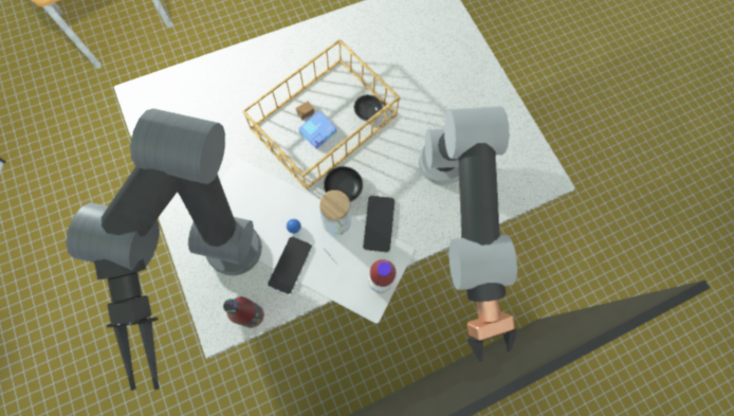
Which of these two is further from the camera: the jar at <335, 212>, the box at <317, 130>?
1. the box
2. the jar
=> 1. the box
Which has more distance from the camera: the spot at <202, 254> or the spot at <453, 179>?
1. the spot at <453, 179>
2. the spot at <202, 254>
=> 1. the spot at <453, 179>
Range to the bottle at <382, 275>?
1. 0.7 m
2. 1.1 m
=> 2. 1.1 m
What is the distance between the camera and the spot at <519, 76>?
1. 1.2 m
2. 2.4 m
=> 2. 2.4 m
